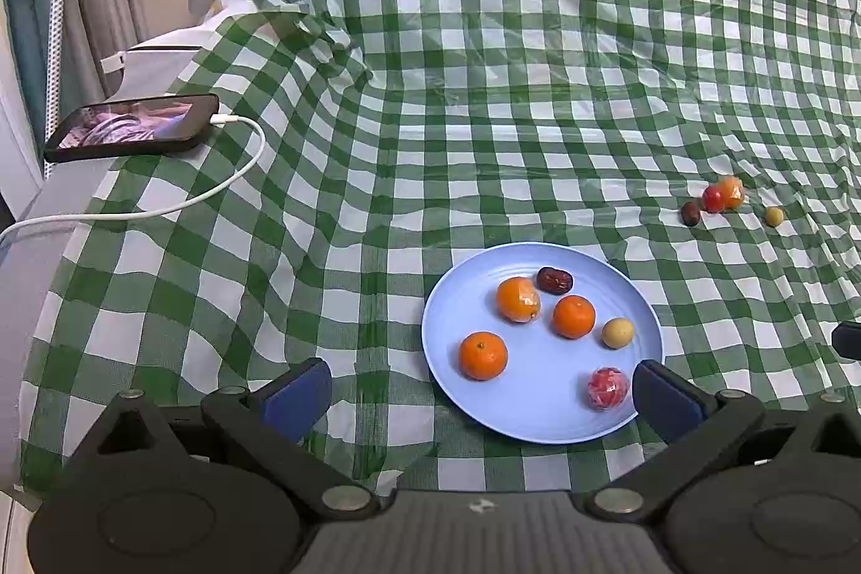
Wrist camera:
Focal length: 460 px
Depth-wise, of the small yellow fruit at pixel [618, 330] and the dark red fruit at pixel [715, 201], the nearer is the small yellow fruit.
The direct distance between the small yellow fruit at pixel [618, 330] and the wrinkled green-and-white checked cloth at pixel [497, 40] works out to 18.5 in.
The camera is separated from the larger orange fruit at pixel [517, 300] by 15.1 in.
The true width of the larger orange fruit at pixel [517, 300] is 1.5 in.
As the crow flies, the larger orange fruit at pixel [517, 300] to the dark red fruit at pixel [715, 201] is 12.3 in.
